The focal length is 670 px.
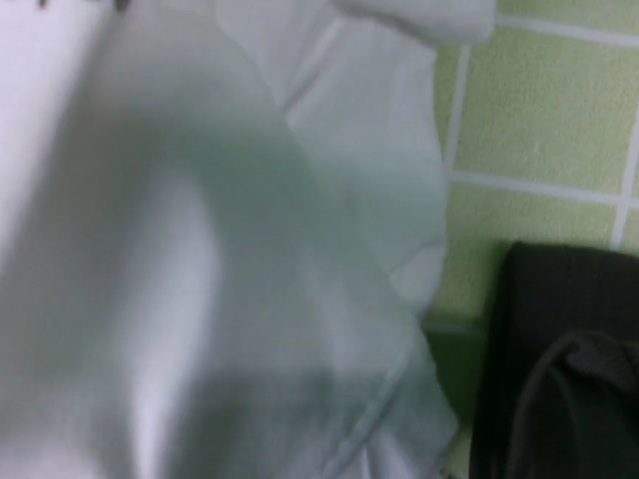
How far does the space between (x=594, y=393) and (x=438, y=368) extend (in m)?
0.070

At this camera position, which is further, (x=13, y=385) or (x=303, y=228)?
(x=303, y=228)

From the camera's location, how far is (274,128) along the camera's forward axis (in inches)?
3.85

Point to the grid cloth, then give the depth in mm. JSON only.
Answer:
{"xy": [549, 113], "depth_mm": 165}

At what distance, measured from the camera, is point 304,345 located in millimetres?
96

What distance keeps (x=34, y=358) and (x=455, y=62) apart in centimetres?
12.4

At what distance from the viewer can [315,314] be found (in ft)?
0.319

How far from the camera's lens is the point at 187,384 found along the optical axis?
3.18 inches

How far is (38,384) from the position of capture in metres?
0.073

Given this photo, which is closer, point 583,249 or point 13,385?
point 13,385

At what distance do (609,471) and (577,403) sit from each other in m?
0.015

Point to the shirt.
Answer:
(579, 355)

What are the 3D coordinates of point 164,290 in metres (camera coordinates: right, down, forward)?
(-0.018, 0.006, 0.078)

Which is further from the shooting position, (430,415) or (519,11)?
(519,11)

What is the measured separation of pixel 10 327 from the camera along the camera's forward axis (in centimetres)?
7.0

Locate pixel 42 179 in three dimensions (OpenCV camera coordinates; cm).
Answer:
(-2.7, -0.6, 6.6)

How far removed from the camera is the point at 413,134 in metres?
0.140

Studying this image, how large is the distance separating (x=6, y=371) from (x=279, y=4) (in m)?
0.068

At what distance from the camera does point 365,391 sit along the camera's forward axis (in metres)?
0.107
